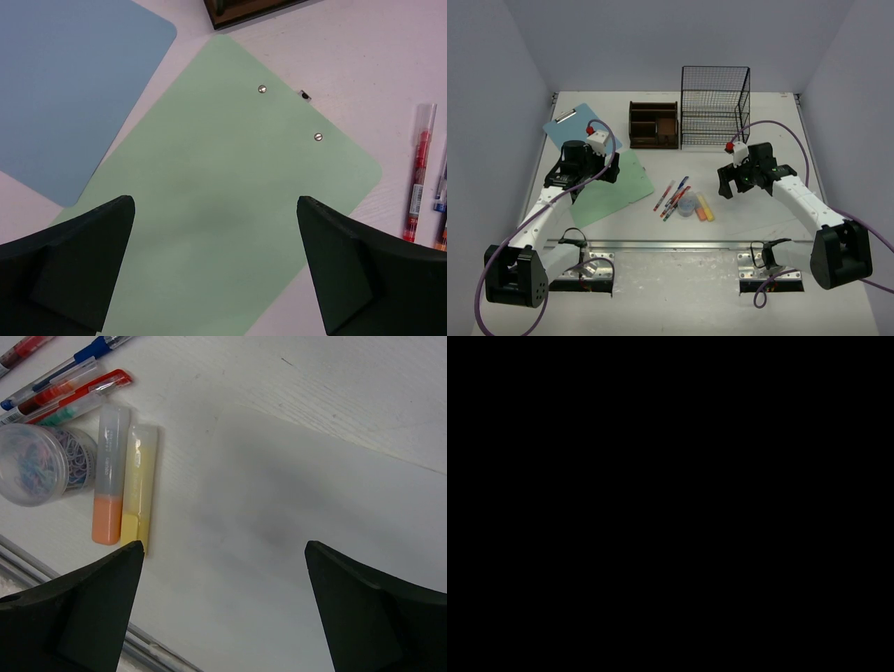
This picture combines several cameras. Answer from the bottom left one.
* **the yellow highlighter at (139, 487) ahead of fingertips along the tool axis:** 8 cm
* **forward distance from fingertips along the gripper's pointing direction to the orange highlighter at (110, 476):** 9 cm
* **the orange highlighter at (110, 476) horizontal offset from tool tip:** left by 9 cm
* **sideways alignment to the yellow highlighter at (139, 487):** left by 7 cm
